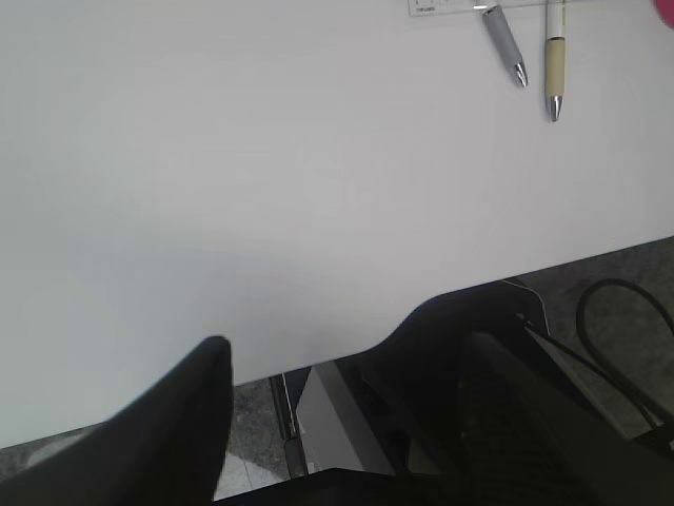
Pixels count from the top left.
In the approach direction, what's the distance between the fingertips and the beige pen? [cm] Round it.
27 cm.
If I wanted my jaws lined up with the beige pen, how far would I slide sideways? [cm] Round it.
Right by 14 cm.
